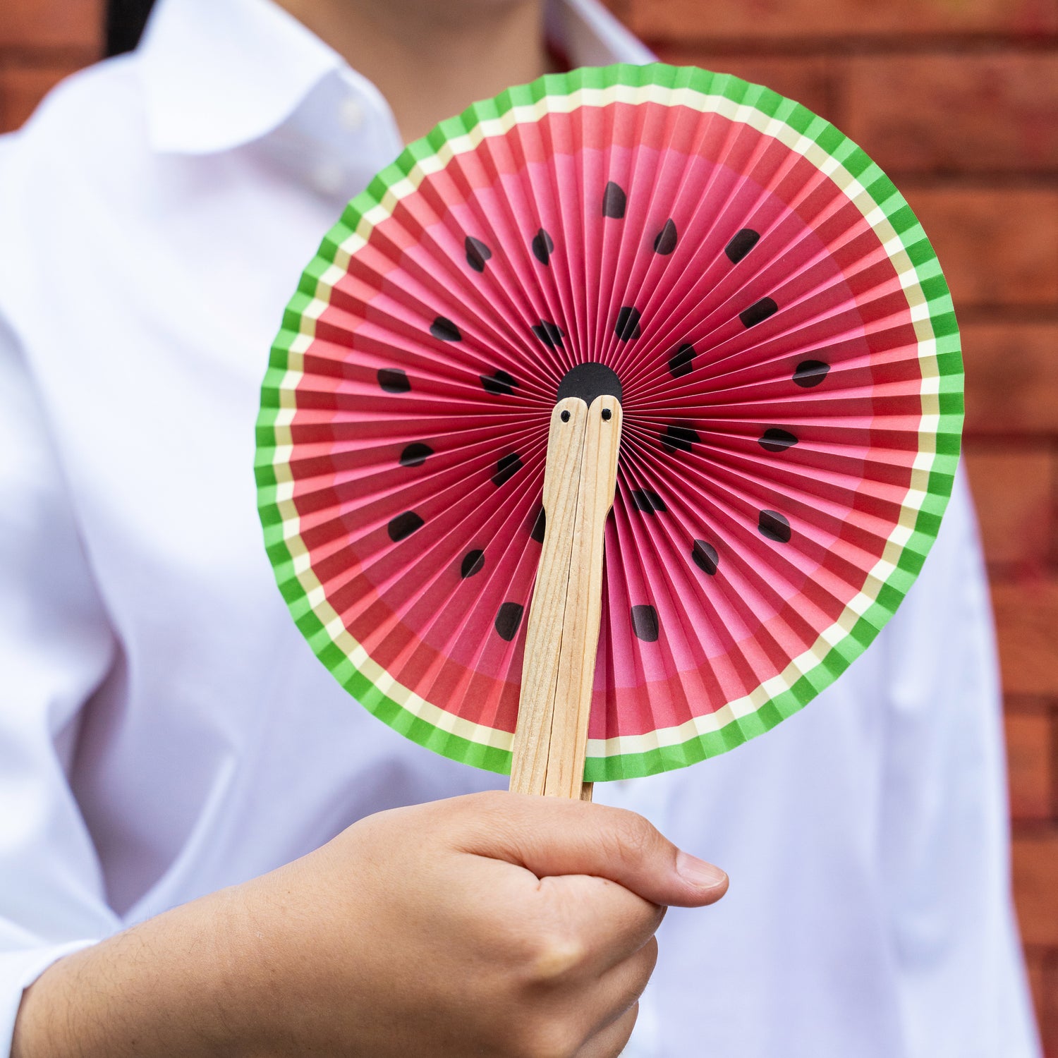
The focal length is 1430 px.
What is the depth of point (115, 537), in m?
0.509
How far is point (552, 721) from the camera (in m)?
0.379
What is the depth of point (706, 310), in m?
0.389
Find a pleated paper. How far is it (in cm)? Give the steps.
Pixel: (712, 408)
Endpoints: (294, 615), (913, 218)
Size in the image = sqrt((913 - 294)^2 + (615 - 218)^2) = 735 px
Physical size: about 20.4 cm
Depth = focal length * physical size / size in the image = 1430 * 20.4 / 735 = 39.7 cm
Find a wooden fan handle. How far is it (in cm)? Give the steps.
Pixel: (567, 602)
Endpoints: (545, 793), (596, 399)
Size in the image = sqrt((596 - 545)^2 + (793 - 399)^2) = 397 px
Physical size: about 10.6 cm
Depth = focal length * physical size / size in the image = 1430 * 10.6 / 397 = 38.2 cm
